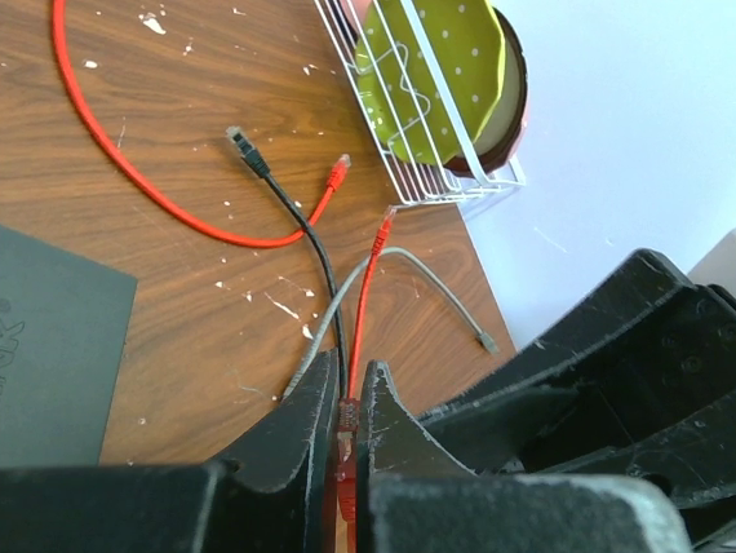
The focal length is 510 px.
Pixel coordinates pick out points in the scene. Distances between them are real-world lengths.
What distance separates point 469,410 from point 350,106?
1.615 ft

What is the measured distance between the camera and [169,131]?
1.171ft

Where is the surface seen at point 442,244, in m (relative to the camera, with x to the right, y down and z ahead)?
(0.099, -0.042, 0.668)

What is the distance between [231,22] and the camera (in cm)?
46.0

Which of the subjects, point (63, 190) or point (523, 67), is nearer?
point (63, 190)

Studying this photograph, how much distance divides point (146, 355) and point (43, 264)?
76 millimetres

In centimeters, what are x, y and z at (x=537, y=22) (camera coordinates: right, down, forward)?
(24.3, -36.3, 71.4)

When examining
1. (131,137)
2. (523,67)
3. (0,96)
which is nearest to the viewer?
(0,96)

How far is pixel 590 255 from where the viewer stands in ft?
2.401

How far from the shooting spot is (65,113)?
0.298 m

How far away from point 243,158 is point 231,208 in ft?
0.133

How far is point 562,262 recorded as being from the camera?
754 mm

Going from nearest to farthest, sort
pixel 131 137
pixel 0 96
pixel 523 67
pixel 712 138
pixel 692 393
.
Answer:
pixel 692 393 < pixel 0 96 < pixel 131 137 < pixel 523 67 < pixel 712 138

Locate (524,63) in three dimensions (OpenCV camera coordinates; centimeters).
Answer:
(17.5, -23.6, 55.7)

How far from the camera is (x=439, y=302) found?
1.989 ft

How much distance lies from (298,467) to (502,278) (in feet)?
2.509

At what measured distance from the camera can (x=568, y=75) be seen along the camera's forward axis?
2.312 ft

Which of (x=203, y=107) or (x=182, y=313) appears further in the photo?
(x=203, y=107)

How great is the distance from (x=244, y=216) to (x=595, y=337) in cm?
28.9

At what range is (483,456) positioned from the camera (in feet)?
0.608

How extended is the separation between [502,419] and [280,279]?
0.256 metres

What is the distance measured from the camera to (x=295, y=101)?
1.636 ft

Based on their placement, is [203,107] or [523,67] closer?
[203,107]
